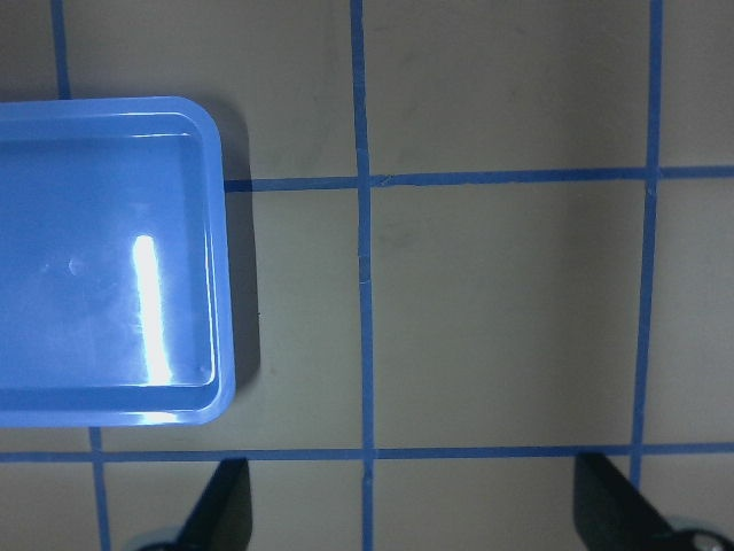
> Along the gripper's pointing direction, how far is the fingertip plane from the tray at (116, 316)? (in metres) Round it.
Around 0.30 m to go.
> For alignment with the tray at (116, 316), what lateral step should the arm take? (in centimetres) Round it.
Roughly 23 cm left.
